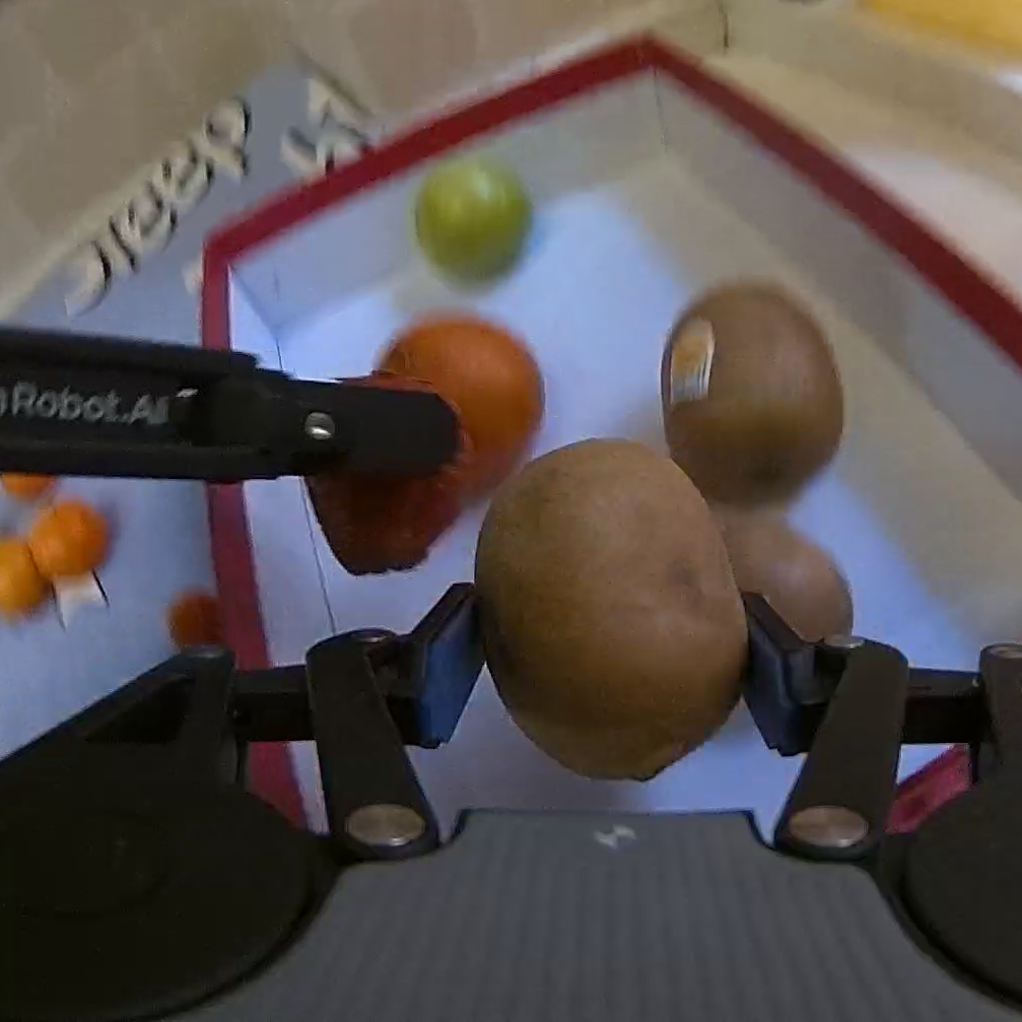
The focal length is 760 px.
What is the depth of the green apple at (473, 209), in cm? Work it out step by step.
Real size ≈ 5.0 cm
Edge pixels: (473, 159), (473, 279)
Size in the image = 279 - 159 = 120 px
Depth = focal length × real size / size in the image = 760 × 5.0 / 120 = 31.7 cm
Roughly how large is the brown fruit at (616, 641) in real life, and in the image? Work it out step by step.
Real size ≈ 5.3 cm
Edge pixels: (558, 450), (657, 772)
Size in the image = √((657 - 558)² + (772 - 450)²) = 337 px
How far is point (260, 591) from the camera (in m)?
0.193
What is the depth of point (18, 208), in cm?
39.3
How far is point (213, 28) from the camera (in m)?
0.426
